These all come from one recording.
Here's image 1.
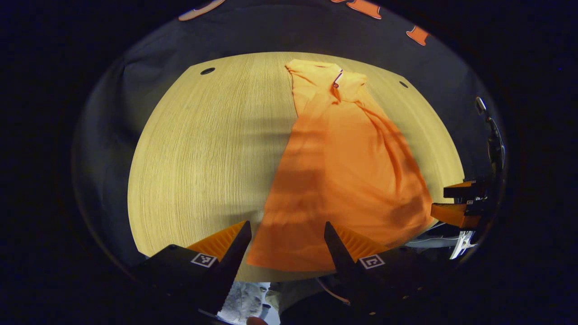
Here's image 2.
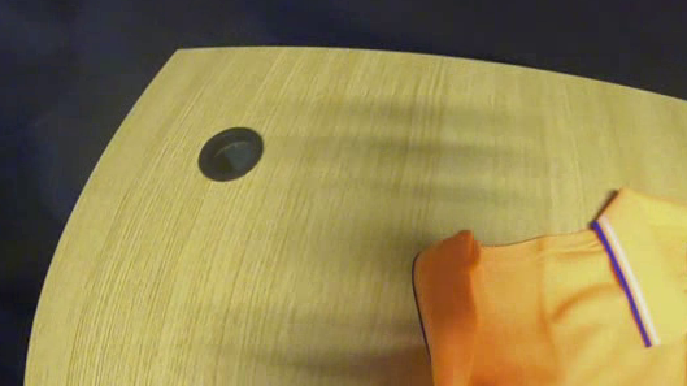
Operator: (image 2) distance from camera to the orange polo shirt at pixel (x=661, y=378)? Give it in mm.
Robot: 189 mm from the camera.
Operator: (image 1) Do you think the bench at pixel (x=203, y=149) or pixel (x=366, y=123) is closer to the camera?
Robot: The bench at pixel (x=203, y=149), I think.
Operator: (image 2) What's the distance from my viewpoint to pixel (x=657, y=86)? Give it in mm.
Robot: Its depth is about 330 mm.
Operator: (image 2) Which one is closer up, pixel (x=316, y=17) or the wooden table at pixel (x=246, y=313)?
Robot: The wooden table at pixel (x=246, y=313), I think.
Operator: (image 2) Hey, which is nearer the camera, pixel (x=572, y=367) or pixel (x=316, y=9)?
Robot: Pixel (x=572, y=367).
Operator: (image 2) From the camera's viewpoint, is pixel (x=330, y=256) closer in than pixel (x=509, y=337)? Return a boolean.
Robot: false
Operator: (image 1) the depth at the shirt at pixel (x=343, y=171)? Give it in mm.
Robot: About 255 mm.
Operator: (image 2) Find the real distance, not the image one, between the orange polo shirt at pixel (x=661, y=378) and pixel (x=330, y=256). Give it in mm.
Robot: I'd say 254 mm.
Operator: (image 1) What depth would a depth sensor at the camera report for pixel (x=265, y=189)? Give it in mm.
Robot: It's 236 mm away.
